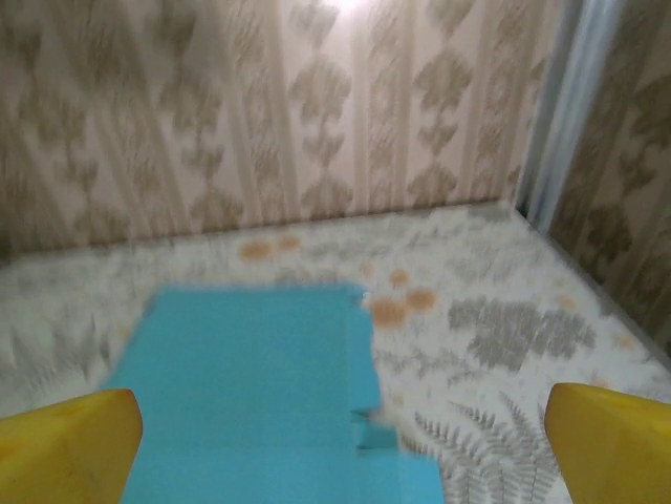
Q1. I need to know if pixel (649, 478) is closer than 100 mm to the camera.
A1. Yep

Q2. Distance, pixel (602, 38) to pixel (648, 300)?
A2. 276 mm

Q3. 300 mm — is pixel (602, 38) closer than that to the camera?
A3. Nope

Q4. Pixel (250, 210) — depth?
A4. 524 mm

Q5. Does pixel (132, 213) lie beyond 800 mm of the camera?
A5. Nope

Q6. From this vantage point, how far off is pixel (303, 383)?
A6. 324 mm

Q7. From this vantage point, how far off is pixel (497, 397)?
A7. 325 mm

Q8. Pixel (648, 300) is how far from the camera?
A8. 416 mm

